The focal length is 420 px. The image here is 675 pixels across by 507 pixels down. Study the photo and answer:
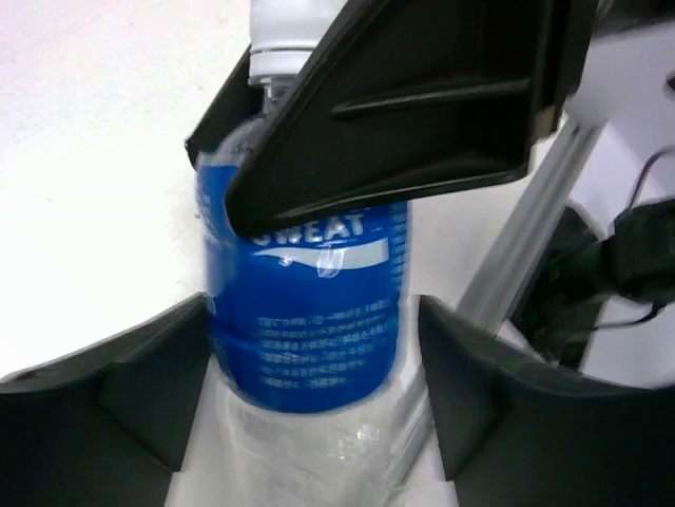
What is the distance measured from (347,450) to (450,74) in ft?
0.942

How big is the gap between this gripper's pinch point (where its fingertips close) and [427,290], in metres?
0.257

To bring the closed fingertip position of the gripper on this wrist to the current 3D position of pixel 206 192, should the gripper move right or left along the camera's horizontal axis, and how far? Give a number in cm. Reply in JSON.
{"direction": "left", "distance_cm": 2.9}

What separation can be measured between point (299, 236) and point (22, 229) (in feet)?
0.769

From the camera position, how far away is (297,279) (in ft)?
0.361

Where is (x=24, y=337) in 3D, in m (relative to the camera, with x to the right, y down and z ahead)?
(-0.182, 0.048, 0.245)

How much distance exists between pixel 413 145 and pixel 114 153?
254 mm

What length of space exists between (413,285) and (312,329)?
28.1cm

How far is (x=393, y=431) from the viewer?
1.103ft

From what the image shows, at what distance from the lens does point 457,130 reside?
0.117m

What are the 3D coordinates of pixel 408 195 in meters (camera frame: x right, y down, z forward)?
(0.022, -0.017, 0.113)

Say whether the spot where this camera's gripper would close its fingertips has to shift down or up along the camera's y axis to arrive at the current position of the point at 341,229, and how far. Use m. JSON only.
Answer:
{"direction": "up", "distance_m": 0.024}

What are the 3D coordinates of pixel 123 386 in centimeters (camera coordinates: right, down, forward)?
(-4.4, 2.8, 8.9)

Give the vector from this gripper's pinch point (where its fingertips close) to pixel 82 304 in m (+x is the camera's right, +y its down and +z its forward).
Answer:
(-0.152, 0.013, 0.112)

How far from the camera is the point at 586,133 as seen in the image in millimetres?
595

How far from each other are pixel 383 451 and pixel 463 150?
0.919 ft

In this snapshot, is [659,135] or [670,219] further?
[659,135]

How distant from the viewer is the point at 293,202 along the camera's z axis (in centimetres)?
10.8

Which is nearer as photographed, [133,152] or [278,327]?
[278,327]

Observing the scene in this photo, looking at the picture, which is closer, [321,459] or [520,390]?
[520,390]

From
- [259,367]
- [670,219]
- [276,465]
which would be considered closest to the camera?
[259,367]

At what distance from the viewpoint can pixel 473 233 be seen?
43.1cm

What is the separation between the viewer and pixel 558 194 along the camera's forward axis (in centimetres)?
51.4

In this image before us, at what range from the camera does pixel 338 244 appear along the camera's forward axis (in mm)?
112

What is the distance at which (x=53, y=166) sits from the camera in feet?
0.893

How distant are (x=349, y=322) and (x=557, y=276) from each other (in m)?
0.417

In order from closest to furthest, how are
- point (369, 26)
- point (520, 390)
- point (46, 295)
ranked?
point (520, 390) → point (369, 26) → point (46, 295)
